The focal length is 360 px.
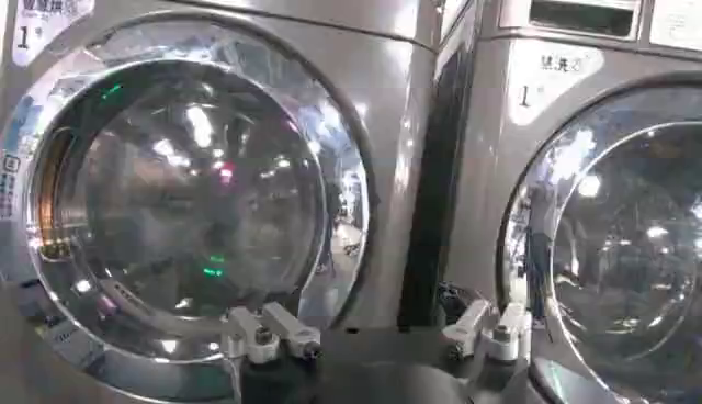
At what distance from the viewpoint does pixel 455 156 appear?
610mm

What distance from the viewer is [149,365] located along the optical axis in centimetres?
56.6

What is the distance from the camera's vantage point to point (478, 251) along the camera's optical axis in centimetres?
60.3

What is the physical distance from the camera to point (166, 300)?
60.0 cm

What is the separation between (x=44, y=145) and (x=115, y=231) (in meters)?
0.159

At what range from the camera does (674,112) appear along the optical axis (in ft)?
1.912

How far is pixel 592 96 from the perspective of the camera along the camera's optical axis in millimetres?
593

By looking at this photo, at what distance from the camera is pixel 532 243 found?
59.2 cm

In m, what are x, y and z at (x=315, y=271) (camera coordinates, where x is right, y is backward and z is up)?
(-0.064, -0.577, -0.099)

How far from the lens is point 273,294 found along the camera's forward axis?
60.1 cm

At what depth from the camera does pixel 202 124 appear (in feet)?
1.898

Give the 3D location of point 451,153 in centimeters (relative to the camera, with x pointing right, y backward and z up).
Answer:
(16.2, -61.5, 9.5)

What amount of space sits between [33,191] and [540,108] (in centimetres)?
80.2

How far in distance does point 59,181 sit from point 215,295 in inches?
11.70

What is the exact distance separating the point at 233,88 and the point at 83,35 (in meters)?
0.246

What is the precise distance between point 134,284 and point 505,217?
0.623 metres

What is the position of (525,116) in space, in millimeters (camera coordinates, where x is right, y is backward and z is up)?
(280, -593, 151)

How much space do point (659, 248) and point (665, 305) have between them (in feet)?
0.341
